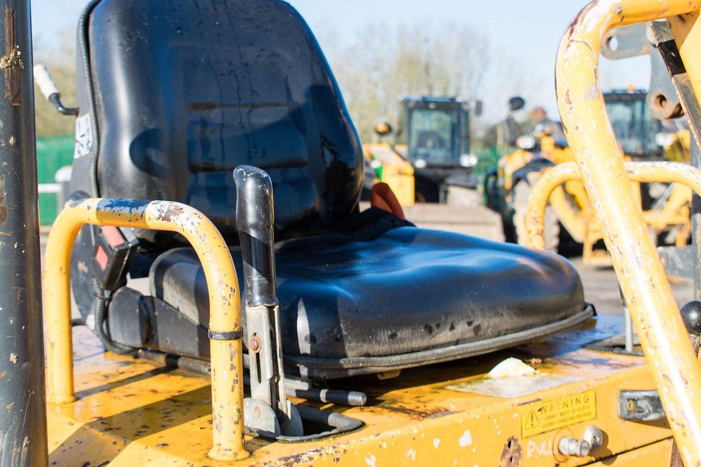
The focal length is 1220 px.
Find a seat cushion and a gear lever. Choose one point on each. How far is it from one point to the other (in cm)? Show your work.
Seat cushion: pixel (393, 290), depth ≈ 137.5 cm
Gear lever: pixel (262, 308), depth ≈ 121.3 cm
Gap in the image plane ≈ 14.4 cm
Depth gap = 137.5 − 121.3 = 16.2 cm
Straight-line distance = √(gap in the image plane² + depth gap²) = √(14.4² + 16.2²) = 21.7 cm
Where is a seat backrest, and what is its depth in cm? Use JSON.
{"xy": [212, 107], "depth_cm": 172.3}
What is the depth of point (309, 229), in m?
1.81
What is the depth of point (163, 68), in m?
1.68
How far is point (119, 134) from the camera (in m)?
1.62
